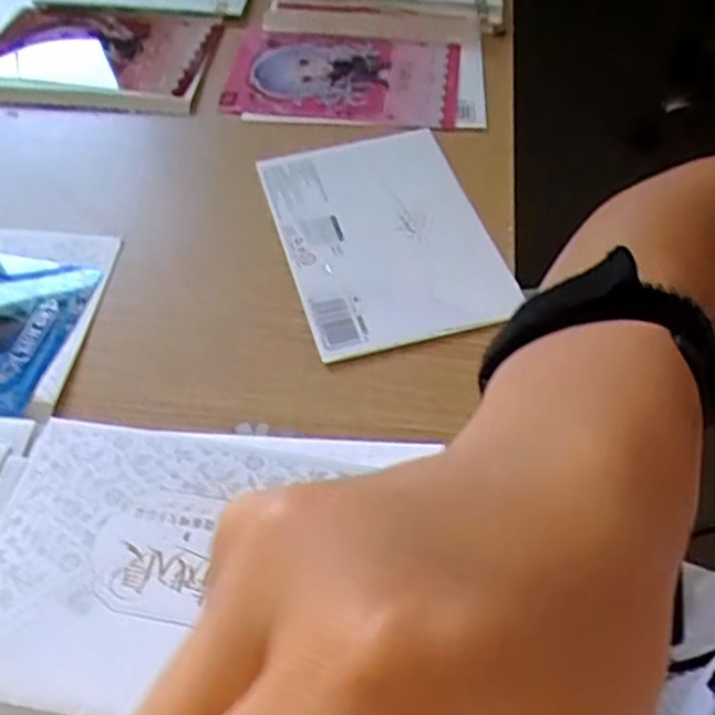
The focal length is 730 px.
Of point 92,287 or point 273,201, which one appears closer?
point 92,287

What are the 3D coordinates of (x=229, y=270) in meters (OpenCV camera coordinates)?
(-0.079, -0.053, 0.447)

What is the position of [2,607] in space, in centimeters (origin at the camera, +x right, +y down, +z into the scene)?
(-14.7, 10.3, 30.1)

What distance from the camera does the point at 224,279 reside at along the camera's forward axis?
0.443 meters

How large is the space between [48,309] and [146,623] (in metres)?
0.208

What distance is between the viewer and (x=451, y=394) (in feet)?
1.278

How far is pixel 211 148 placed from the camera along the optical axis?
51.8 centimetres

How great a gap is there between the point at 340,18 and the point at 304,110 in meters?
0.153

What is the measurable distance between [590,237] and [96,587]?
249 millimetres

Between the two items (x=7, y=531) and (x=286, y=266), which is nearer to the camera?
(x=7, y=531)

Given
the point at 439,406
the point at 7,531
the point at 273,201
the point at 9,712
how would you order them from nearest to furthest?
the point at 9,712
the point at 7,531
the point at 439,406
the point at 273,201

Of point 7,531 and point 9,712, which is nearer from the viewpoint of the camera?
point 9,712

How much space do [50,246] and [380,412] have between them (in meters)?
0.233

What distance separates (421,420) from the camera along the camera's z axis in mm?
381

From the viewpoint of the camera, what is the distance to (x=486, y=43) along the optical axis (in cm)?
60.2

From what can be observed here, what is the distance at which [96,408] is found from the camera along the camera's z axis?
387 millimetres

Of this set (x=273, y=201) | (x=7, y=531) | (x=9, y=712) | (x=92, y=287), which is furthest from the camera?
(x=273, y=201)

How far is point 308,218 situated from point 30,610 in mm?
276

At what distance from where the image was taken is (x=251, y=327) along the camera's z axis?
419 millimetres

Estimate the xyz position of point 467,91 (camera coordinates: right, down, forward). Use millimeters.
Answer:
(83, -200, 547)

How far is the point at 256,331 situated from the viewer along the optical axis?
416mm

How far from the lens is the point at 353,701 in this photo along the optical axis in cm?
8.2

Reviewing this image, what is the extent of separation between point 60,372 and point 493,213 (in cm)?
33.0
